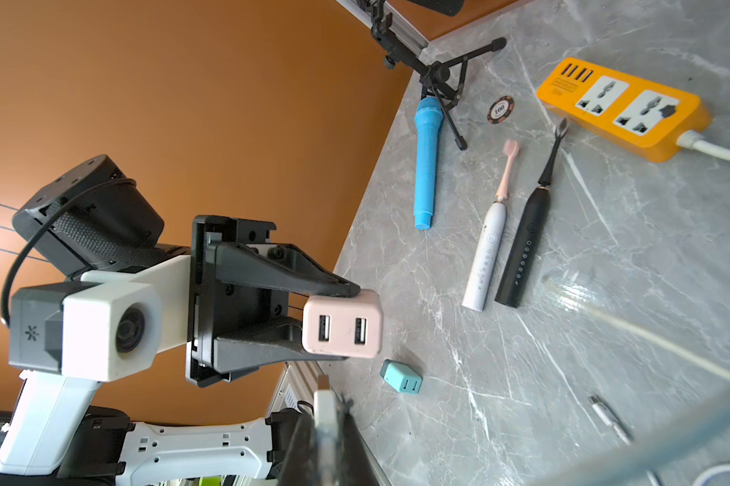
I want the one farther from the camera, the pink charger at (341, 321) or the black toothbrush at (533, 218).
The black toothbrush
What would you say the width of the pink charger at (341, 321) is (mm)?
27 mm
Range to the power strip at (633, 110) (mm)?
303 mm
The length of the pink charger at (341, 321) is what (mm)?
39 mm
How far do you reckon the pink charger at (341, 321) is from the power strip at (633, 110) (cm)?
36.3 cm
